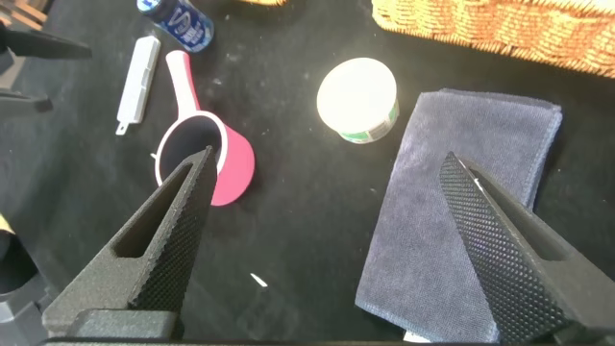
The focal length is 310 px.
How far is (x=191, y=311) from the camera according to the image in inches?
12.40

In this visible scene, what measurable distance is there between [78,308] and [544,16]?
0.271 metres

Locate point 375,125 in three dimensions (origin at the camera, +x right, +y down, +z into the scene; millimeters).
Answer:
(55, -40, 246)

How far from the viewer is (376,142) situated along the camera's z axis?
277mm

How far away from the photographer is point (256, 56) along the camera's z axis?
36.3 centimetres

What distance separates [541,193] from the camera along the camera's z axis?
0.707 feet

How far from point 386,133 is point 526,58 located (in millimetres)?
118

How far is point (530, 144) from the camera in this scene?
0.685 ft

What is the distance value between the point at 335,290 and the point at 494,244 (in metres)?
0.190

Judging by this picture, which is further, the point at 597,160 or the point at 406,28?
the point at 406,28

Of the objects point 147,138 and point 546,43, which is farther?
point 147,138

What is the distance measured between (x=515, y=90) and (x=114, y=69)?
20.82 inches

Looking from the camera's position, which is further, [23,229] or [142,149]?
[23,229]

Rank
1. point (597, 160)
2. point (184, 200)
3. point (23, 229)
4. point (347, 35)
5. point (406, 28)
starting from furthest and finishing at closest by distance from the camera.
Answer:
1. point (23, 229)
2. point (347, 35)
3. point (406, 28)
4. point (597, 160)
5. point (184, 200)

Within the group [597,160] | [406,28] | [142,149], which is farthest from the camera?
[142,149]

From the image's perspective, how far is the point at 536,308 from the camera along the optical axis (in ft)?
0.234

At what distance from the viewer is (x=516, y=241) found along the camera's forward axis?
0.264 ft

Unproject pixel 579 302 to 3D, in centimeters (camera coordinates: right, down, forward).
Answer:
(5.8, 2.7, 6.6)

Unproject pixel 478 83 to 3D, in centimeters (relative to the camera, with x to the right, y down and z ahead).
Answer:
(14.0, -7.5, 25.1)

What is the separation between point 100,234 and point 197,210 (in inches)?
14.94

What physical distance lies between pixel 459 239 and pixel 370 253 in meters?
0.066

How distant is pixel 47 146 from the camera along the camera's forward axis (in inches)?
20.04

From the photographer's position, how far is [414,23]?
0.887 ft
